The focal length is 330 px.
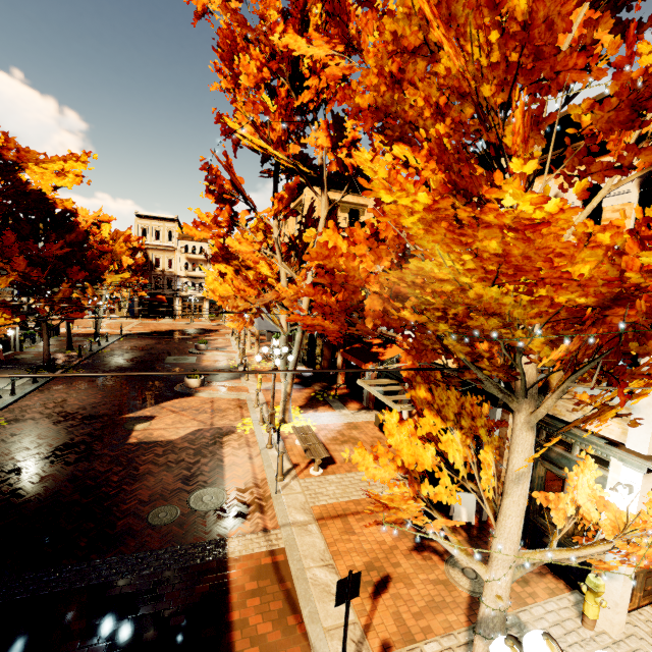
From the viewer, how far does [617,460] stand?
575 centimetres

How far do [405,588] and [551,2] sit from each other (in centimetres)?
852

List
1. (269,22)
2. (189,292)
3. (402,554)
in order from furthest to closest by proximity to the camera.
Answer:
1. (189,292)
2. (269,22)
3. (402,554)

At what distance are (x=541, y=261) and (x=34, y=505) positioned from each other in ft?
38.5

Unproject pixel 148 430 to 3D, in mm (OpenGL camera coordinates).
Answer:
(-6897, -4051, -12648)

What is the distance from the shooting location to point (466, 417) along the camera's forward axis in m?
4.91

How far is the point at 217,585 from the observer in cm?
639

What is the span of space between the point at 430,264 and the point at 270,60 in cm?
1255

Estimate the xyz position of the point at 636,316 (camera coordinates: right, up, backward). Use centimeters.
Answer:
(227, 7, -239)

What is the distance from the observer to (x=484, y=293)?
2.82m

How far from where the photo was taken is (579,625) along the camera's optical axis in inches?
235

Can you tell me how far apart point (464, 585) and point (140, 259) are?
45.7 m

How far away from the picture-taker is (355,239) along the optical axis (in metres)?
3.55

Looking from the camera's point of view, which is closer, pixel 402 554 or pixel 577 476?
pixel 577 476

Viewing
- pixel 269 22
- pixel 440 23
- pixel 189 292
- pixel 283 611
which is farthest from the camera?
pixel 189 292

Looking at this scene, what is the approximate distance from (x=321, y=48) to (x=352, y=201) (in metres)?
21.5

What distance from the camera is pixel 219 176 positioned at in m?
13.3

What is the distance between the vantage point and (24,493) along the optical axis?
8.62m

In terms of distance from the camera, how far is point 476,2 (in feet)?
7.72

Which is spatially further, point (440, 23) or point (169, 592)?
point (169, 592)

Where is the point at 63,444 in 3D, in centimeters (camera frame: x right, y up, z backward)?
(-900, -407, -1119)

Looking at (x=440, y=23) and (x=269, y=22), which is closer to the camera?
(x=440, y=23)

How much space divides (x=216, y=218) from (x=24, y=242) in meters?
11.5
